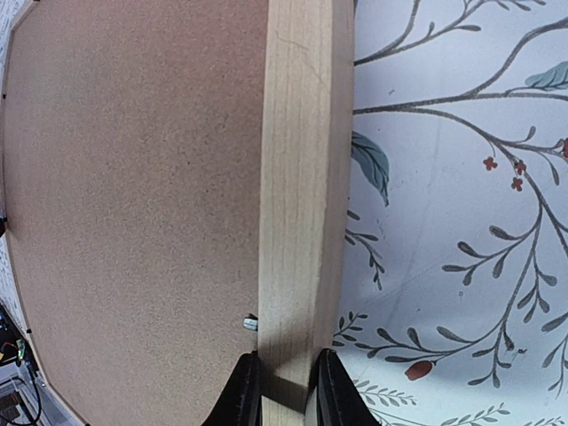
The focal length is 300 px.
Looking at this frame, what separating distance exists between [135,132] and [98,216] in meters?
0.06

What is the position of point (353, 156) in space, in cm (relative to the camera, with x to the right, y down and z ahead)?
(2.1, -1.7, 9.2)

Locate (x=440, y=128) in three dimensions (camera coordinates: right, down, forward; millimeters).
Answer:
(46, -25, 79)

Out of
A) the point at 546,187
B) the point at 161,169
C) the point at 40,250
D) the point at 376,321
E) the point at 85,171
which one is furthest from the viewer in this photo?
the point at 40,250

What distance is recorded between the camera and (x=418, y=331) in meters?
0.09

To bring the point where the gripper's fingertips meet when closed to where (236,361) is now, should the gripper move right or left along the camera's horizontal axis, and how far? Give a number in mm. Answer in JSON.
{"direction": "left", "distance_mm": 22}

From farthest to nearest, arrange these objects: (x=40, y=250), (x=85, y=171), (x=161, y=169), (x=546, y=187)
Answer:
1. (x=40, y=250)
2. (x=85, y=171)
3. (x=161, y=169)
4. (x=546, y=187)

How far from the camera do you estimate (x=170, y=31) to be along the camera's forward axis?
11.2 centimetres

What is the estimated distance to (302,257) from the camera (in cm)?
7.8

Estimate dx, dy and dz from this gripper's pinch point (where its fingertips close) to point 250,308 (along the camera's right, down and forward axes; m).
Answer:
(-0.015, -0.016, 0.016)

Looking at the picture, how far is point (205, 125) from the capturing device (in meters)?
0.11

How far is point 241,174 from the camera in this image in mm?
105

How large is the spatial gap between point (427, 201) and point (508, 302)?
0.04 m

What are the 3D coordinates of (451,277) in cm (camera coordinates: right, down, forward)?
(5.2, 2.1, 8.4)

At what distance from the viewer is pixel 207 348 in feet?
0.40

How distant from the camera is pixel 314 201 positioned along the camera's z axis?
0.08 meters

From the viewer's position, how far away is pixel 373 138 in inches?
3.49

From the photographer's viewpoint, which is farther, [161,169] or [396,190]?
[161,169]

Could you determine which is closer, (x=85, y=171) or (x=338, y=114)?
(x=338, y=114)

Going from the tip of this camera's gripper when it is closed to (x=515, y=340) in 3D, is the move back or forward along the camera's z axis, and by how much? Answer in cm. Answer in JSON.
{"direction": "back", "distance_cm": 1.8}

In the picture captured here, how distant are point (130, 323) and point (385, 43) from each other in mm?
177

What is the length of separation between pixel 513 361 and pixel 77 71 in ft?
0.85

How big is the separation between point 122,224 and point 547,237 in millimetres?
175

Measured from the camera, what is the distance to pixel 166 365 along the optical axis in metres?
0.14

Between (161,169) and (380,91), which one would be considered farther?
(161,169)

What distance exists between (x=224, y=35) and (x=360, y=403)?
12.7 cm

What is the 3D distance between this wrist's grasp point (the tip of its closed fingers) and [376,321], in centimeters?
3.3
